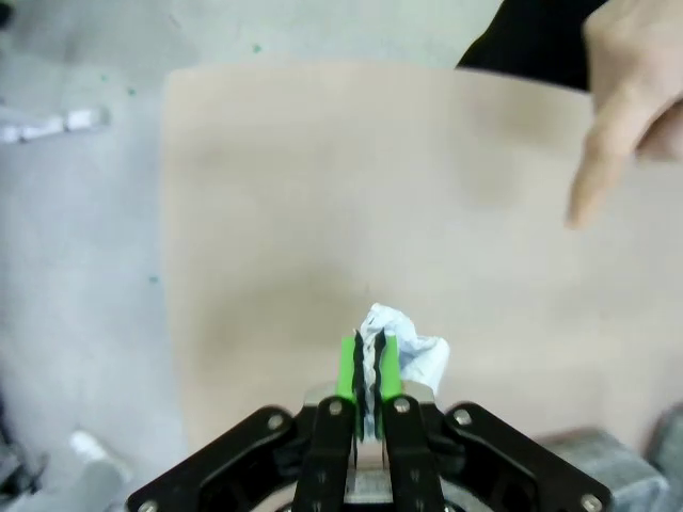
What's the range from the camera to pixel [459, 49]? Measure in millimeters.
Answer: Around 1085mm.
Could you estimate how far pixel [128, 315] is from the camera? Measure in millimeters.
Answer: Around 1093mm.
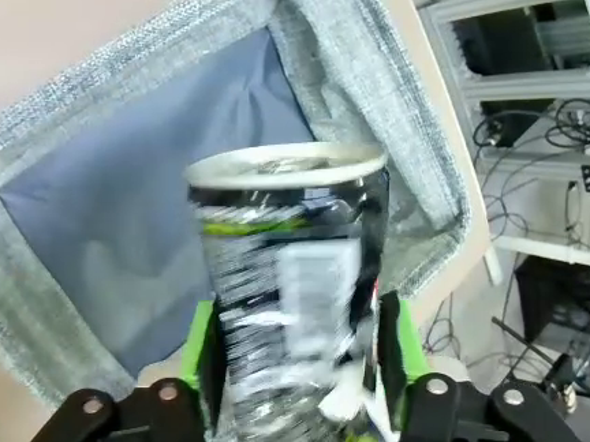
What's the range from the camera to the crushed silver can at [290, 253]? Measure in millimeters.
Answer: Around 106mm.
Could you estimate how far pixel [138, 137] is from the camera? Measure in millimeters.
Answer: Around 292mm.
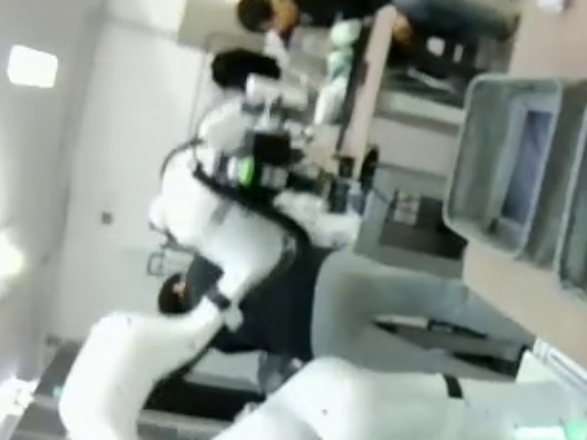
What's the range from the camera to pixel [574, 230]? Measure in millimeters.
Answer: Around 675mm.
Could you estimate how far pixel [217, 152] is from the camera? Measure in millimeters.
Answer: Around 907mm.
